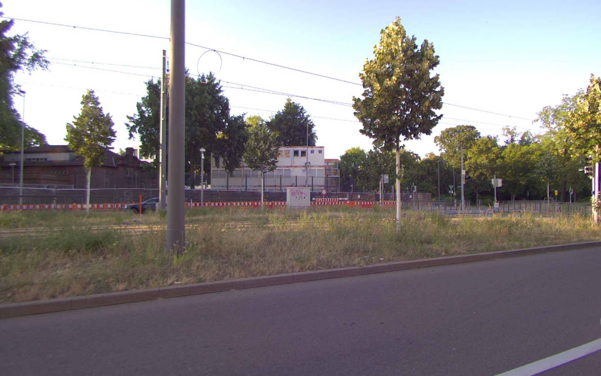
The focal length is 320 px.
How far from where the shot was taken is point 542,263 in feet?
21.1

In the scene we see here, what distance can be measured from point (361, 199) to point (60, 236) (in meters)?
34.3

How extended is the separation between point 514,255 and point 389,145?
402 centimetres

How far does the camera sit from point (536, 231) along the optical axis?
9.46 m

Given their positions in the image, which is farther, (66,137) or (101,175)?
(101,175)

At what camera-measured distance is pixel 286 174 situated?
48528 millimetres

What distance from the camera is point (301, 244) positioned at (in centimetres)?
790

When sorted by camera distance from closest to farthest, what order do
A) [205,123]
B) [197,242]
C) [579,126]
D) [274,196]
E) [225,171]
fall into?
[197,242] → [579,126] → [274,196] → [205,123] → [225,171]

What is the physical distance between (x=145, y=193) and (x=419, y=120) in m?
31.0

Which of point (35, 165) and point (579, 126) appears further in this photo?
point (35, 165)

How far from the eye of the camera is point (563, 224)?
11780 millimetres

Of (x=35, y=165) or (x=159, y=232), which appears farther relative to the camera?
(x=35, y=165)

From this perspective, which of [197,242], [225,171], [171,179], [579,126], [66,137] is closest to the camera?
[171,179]

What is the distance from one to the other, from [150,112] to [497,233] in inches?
1660

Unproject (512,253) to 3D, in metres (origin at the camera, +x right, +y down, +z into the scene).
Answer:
(4.89, 1.44, 7.47)

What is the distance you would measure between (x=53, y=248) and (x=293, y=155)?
42645mm

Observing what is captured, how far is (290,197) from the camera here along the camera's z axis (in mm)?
29972

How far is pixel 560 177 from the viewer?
6993 centimetres

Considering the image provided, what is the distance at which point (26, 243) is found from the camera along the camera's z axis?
21.5ft

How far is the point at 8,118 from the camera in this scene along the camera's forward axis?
37562mm

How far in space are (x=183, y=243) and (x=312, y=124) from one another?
54.9m

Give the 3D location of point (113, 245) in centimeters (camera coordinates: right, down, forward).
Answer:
(-385, 114, 669)

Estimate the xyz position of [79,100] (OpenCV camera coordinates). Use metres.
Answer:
(-12.15, -4.64, 17.96)
